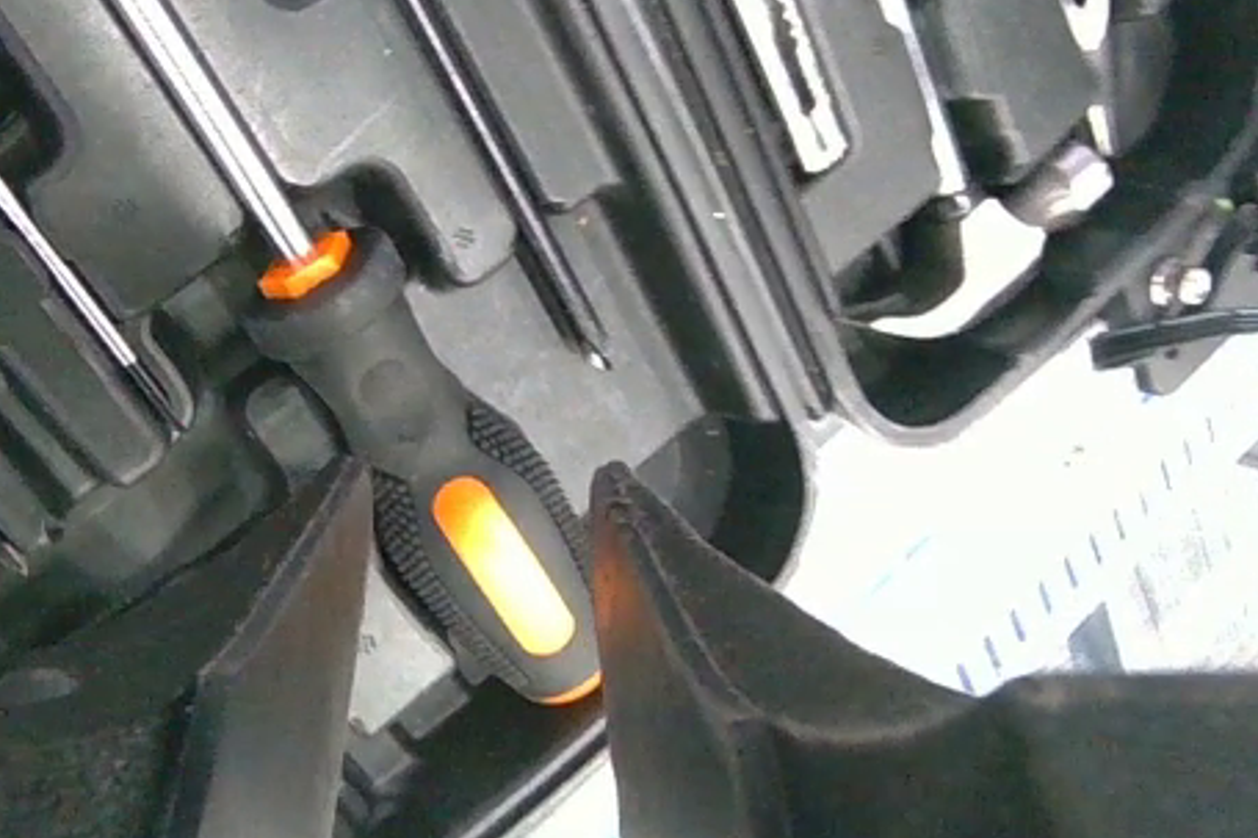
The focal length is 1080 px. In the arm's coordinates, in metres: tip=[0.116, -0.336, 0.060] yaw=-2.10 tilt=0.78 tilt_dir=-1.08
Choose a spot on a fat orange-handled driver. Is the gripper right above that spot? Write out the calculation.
Fat orange-handled driver: pixel (479, 532)
Going straight down, the gripper lands at: (423, 443)
Gap right in the picture ≈ 0.007 m
Gap up in the picture ≈ -0.014 m
Picture right, in the arm's axes = (cos(yaw), sin(yaw)) = (cos(-2.10), sin(-2.10)) = (-0.505, -0.863)
Picture up, in the arm's axes = (-sin(yaw), cos(yaw)) = (0.863, -0.505)
Move = gap right * picture right + gap up * picture up = 0.007 * (-0.505, -0.863) + (-0.014) * (0.863, -0.505) = (-0.016, 0.001) m
Goal = tip + move = (0.116, -0.336) + (-0.016, 0.001) = (0.100, -0.335) m
Length of the move = sqrt((-0.016)^2 + 0.001^2) = 0.016 m
Lined up (within 0.02 m)? 0.016 < 0.02, so yes
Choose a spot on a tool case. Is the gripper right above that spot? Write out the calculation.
Tool case: pixel (731, 269)
Going straight down, the gripper lands at: (423, 443)
Gap right in the picture ≈ 0.057 m
Gap up in the picture ≈ 0.023 m
Picture right, in the arm's axes = (cos(yaw), sin(yaw)) = (cos(-2.10), sin(-2.10)) = (-0.505, -0.863)
Picture up, in the arm's axes = (-sin(yaw), cos(yaw)) = (0.863, -0.505)
Move = gap right * picture right + gap up * picture up = 0.057 * (-0.505, -0.863) + 0.023 * (0.863, -0.505) = (-0.009, -0.061) m
Goal = tip + move = (0.116, -0.336) + (-0.009, -0.061) = (0.107, -0.397) m
Length of the move = sqrt((-0.009)^2 + (-0.061)^2) = 0.062 m
Lined up (within 0.02 m)? 0.062 >= 0.02, so no
